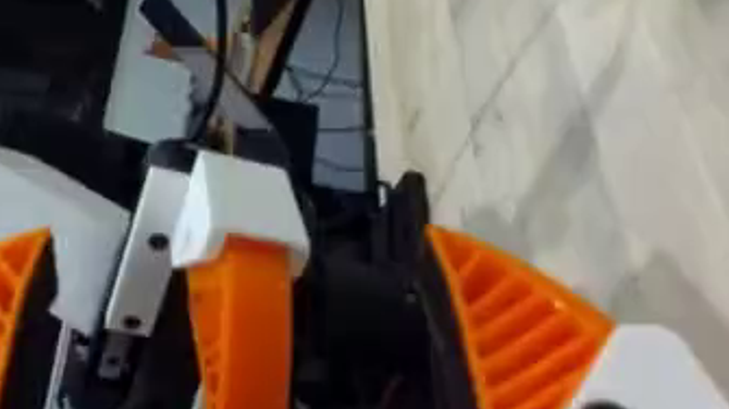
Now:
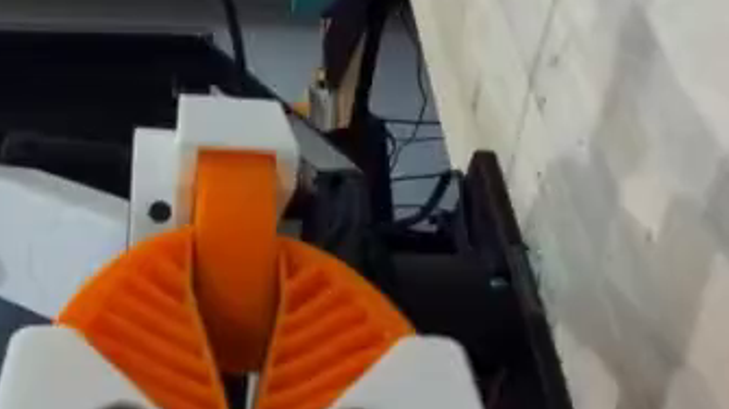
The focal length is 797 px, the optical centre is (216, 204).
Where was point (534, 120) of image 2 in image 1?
[468, 163]
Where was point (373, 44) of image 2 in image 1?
[303, 4]
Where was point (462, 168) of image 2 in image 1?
[391, 181]
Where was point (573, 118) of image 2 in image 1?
[505, 176]
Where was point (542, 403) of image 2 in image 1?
out of view
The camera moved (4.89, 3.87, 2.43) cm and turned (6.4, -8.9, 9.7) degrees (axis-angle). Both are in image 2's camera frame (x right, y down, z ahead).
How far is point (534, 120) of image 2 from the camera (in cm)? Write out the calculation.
Same point in image 1: (468, 163)
Lens distortion: small
Without the rotation = (468, 163) rotated by (-6.4, 8.9, -9.7) degrees = (607, 197)
Disparity in y = 197 - 120 = 77 px
Pixels from centre = 197 - 204 = -7 px
Depth = (focal length * move down - pixels from centre * move ahead) / disparity = (797 * 3.87 - (-7) * 2.43) / 77 = (3084.39 - (-17.01)) / 77 = 3101.4 / 77 = 40.3 cm
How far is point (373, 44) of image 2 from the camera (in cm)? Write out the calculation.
Same point in image 1: (303, 4)
Lens distortion: small
Without the rotation = (303, 4) rotated by (-6.4, 8.9, -9.7) degrees = (399, 70)
Disparity in x = 399 - 373 = 26 px
Pixels from centre = 399 - 216 = 183 px
Depth = (focal length * move right - pixels from centre * move ahead) / disparity = (797 * 4.89 - 183 * 2.43) / 26 = (3897.33 - 444.69) / 26 = 3452.64 / 26 = 132.8 cm
